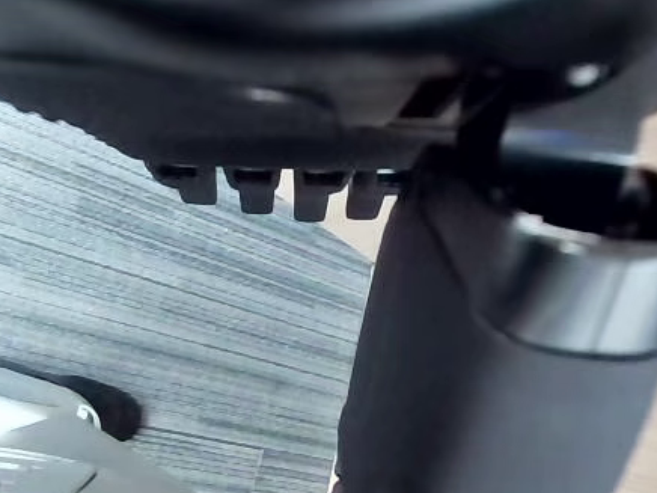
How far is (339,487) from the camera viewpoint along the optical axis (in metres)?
0.07

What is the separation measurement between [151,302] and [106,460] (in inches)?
20.25

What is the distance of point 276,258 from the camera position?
0.67 meters

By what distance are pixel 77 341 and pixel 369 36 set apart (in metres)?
0.59

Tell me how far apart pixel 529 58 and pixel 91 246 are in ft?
1.97

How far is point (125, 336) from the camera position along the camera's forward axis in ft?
1.81

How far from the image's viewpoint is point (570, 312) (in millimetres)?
39

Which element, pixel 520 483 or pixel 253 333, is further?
pixel 253 333

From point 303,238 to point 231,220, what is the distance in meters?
0.12

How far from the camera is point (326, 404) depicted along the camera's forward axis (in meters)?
0.67

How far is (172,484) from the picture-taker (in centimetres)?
10.1

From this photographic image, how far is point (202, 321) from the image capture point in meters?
0.60

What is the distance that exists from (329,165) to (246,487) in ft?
2.11

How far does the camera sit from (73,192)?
550 millimetres

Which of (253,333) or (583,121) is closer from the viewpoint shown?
(583,121)

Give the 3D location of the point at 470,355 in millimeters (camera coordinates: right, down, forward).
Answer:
(14, 11, 44)

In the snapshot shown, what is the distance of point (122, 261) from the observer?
56.5 cm

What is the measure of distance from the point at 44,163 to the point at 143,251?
15.8 cm

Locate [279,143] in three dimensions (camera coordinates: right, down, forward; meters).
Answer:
(-0.007, -0.014, 0.062)

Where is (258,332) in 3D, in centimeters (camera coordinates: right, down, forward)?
(-10.2, 12.5, 63.9)

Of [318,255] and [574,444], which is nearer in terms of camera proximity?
[574,444]
